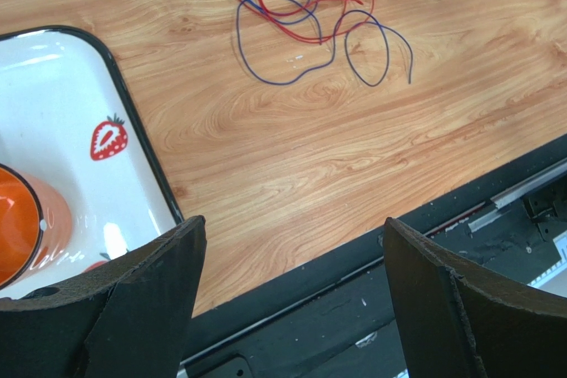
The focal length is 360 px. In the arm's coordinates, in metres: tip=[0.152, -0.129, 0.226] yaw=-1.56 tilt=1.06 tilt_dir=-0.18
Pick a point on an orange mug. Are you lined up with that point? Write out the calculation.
Orange mug: at (3, 215)
Spot straight below the gripper: (224, 231)
Error right in the image ≈ -0.181 m
Error up in the image ≈ 0.009 m
Image right, in the arm's axes = (cos(yaw), sin(yaw)) = (cos(-1.56), sin(-1.56)) = (0.011, -1.000)
Image up, in the arm's axes = (-sin(yaw), cos(yaw)) = (1.000, 0.011)
Move = error right × image right + error up × image up = -0.181 × (0.011, -1.000) + 0.009 × (1.000, 0.011) = (0.007, 0.181) m
New position = tip + move = (0.152, -0.129) + (0.007, 0.181) = (0.159, 0.052) m
Length of the move = √(0.007² + 0.181²) = 0.181 m
Lined up (within 0.02 m)? 0.181 ≥ 0.02, so no
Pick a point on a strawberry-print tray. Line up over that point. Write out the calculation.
Strawberry-print tray: at (32, 93)
Spot straight below the gripper: (224, 231)
Error right in the image ≈ -0.173 m
Error up in the image ≈ 0.117 m
Image right, in the arm's axes = (cos(yaw), sin(yaw)) = (cos(-1.56), sin(-1.56)) = (0.011, -1.000)
Image up, in the arm's axes = (-sin(yaw), cos(yaw)) = (1.000, 0.011)
Move = error right × image right + error up × image up = -0.173 × (0.011, -1.000) + 0.117 × (1.000, 0.011) = (0.115, 0.174) m
New position = tip + move = (0.152, -0.129) + (0.115, 0.174) = (0.267, 0.045) m
Length of the move = √(0.115² + 0.174²) = 0.209 m
Lined up before moving (within 0.02 m)? 0.209 ≥ 0.02, so no
